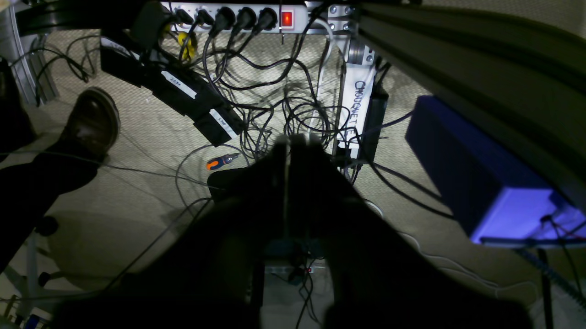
point column 110, row 130 z-depth = 29.7 inches.
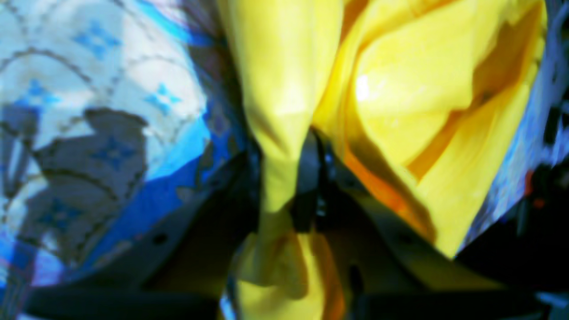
point column 50, row 129 z-depth = 3.2 inches.
